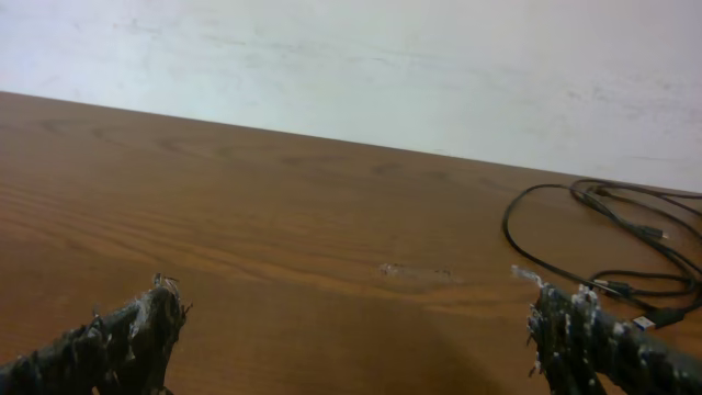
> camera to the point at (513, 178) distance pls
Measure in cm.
57.1 cm
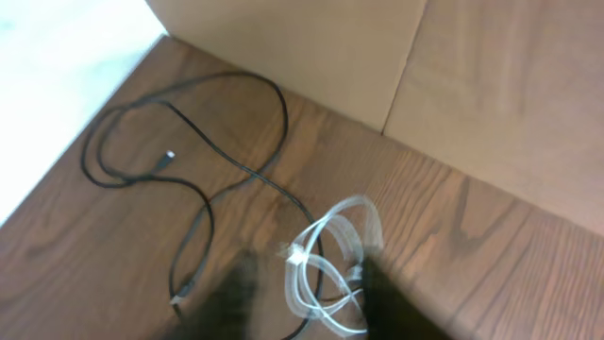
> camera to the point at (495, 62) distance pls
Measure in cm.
23.9 cm
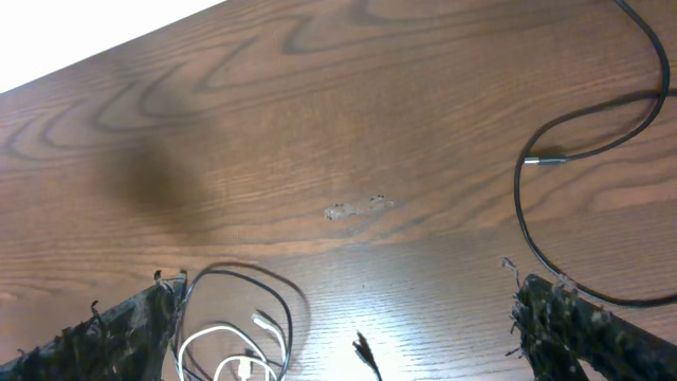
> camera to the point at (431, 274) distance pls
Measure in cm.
37.0 cm
